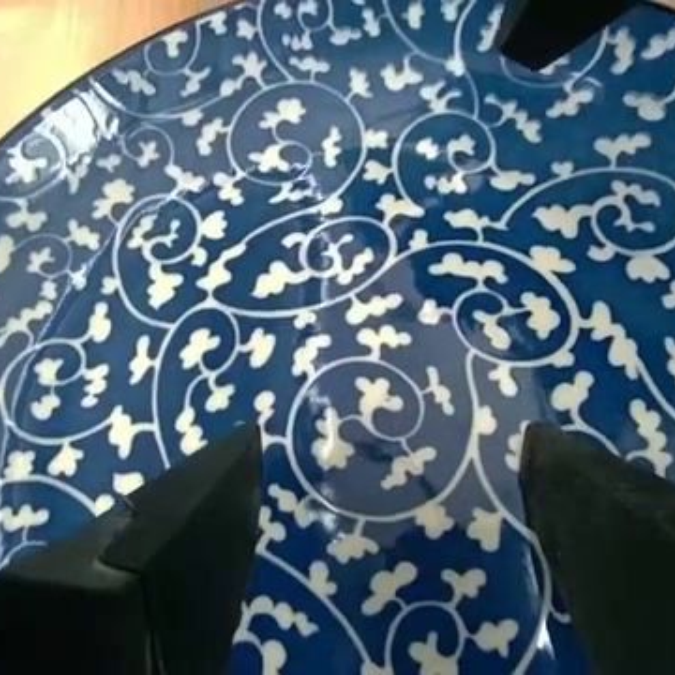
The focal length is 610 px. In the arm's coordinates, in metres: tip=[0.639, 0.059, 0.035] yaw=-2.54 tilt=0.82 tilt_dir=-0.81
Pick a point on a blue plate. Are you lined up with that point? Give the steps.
Blue plate: pixel (449, 321)
Spot straight below the gripper: (397, 449)
Offset right in the picture ≈ 0.012 m
Offset up in the picture ≈ 0.025 m
Picture right, in the arm's axes = (cos(yaw), sin(yaw)) = (cos(-2.54), sin(-2.54)) = (-0.824, -0.566)
Picture up, in the arm's axes = (-sin(yaw), cos(yaw)) = (0.566, -0.824)
Move = offset right · picture right + offset up · picture up = 0.012 · (-0.824, -0.566) + 0.025 · (0.566, -0.824) = (0.004, -0.027) m
Goal = tip + move = (0.639, 0.059) + (0.004, -0.027) = (0.643, 0.032) m
Length of the move = √(0.004² + (-0.027)²) = 0.027 m
Lined up (within 0.02 m)? 0.027 ≥ 0.02, so no
